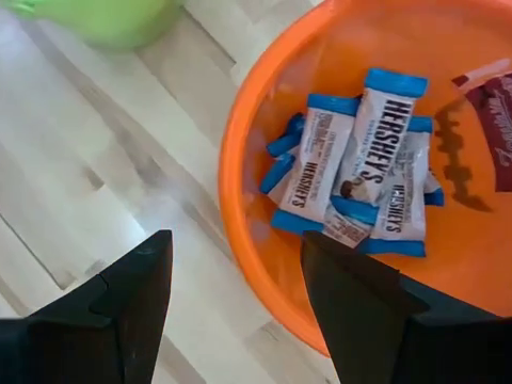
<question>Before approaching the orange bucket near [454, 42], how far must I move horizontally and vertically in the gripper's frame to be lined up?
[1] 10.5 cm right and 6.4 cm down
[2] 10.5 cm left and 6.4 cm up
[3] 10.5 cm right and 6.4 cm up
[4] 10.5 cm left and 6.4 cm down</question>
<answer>[3]</answer>
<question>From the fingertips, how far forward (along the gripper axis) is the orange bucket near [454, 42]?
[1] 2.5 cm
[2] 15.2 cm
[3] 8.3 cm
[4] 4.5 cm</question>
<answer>[3]</answer>
